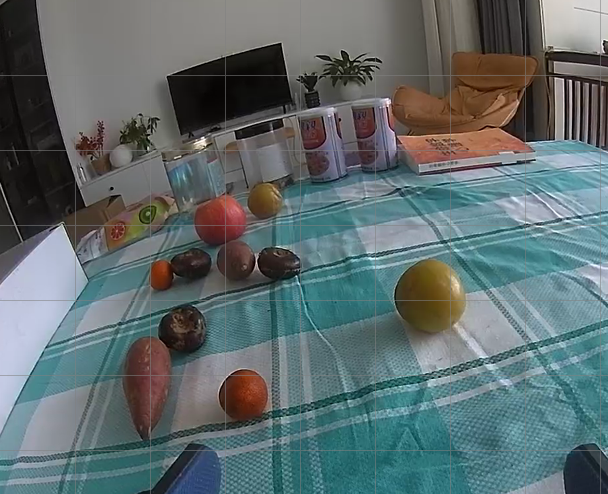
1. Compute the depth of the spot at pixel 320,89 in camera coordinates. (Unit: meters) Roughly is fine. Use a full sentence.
The depth at the spot at pixel 320,89 is 2.8 m.
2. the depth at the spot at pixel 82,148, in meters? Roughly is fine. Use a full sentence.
Measured from the camera, the spot at pixel 82,148 is 2.9 m away.
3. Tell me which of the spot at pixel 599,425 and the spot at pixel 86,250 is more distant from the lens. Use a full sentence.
Of the spot at pixel 599,425 and the spot at pixel 86,250, the camera is farther from the spot at pixel 86,250.
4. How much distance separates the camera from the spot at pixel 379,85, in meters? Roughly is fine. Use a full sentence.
The spot at pixel 379,85 is at a depth of 2.9 m.
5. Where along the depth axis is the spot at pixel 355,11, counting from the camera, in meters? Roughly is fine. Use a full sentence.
The camera's distance to the spot at pixel 355,11 comes out to 2.7 m.
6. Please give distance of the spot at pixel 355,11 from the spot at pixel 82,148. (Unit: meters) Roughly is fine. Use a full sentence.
The direct distance between the spot at pixel 355,11 and the spot at pixel 82,148 works out to 2.3 m.
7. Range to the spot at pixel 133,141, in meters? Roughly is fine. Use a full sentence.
The range from the camera to the spot at pixel 133,141 is 2.9 m.
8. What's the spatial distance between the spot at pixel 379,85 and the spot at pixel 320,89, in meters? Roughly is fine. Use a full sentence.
The real-world distance between the spot at pixel 379,85 and the spot at pixel 320,89 is approximately 0.4 m.
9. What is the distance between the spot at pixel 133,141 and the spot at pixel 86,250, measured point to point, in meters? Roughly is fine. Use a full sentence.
The distance from the spot at pixel 133,141 to the spot at pixel 86,250 is 2.6 m.
